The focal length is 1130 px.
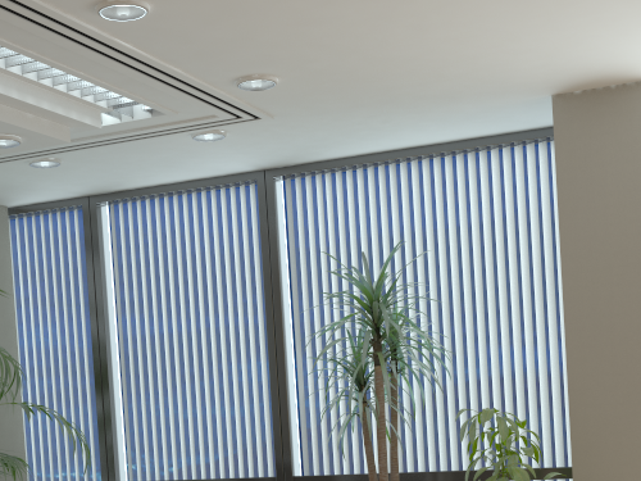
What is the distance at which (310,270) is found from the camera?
8442 millimetres

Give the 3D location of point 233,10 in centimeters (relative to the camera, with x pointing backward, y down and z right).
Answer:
(-507, -96, -37)

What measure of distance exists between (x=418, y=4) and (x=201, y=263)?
4.03 m

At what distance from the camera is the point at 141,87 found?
614 centimetres

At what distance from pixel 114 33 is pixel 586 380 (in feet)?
10.9

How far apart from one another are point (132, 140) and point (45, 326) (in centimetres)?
264

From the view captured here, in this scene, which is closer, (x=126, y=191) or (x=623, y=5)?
(x=623, y=5)

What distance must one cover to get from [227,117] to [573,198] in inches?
82.0

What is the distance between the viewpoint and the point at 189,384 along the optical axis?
8661mm

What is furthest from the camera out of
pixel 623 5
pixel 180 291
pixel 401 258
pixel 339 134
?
pixel 180 291

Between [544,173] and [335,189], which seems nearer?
[544,173]

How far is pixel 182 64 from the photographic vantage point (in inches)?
228

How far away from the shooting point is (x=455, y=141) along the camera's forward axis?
314 inches

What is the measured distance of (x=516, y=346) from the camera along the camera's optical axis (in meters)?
7.79

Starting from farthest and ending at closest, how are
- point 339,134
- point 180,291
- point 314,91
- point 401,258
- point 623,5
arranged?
point 180,291, point 401,258, point 339,134, point 314,91, point 623,5

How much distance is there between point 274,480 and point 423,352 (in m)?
1.47

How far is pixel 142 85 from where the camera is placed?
6090mm

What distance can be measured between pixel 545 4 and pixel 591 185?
1.74m

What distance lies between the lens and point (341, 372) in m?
7.43

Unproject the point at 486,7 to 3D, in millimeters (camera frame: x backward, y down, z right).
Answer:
(-5268, -1012, 732)

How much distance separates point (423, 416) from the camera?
8011 millimetres

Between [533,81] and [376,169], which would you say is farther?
[376,169]

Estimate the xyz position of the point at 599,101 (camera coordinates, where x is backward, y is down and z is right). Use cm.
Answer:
(-680, -78, 161)
